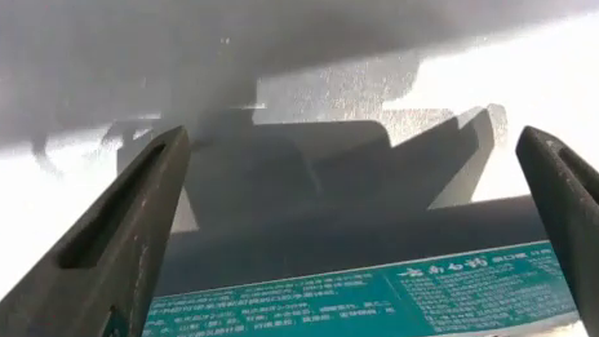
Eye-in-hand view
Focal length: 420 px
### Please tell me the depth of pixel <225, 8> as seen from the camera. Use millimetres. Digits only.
131

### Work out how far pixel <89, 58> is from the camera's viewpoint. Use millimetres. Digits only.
131

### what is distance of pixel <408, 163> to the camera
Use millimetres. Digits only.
144

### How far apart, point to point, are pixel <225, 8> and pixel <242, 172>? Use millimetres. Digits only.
52

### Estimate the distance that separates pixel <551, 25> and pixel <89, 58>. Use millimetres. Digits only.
149

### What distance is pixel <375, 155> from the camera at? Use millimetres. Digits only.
143

